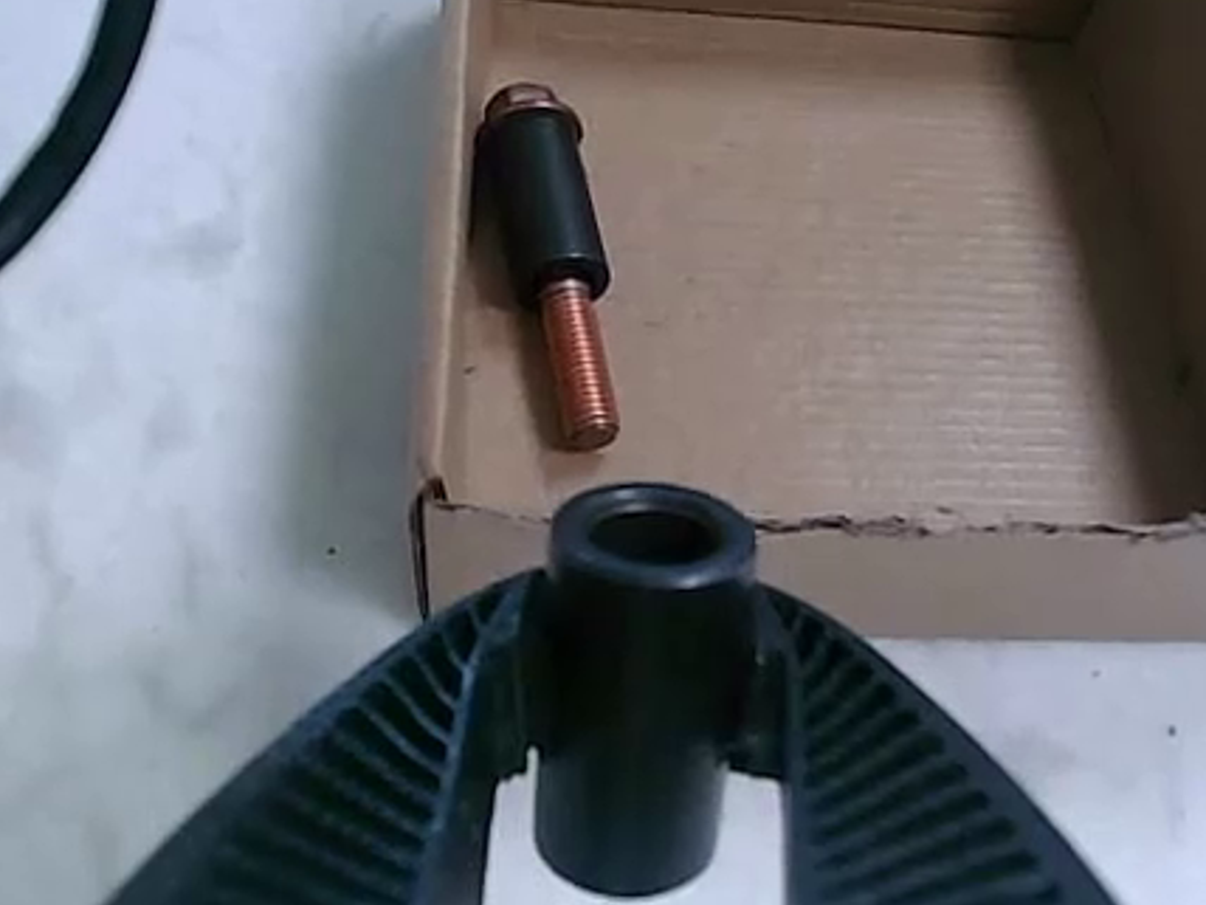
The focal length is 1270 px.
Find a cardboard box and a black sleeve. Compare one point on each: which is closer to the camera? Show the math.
Cardboard box: pixel (1117, 551), depth ~ 19.5 cm
Black sleeve: pixel (643, 694), depth ~ 12.4 cm
Compare the depths: 12.4 < 19.5
Closer: black sleeve
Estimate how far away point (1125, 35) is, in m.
0.29
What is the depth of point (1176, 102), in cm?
27.4
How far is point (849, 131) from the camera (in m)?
0.29
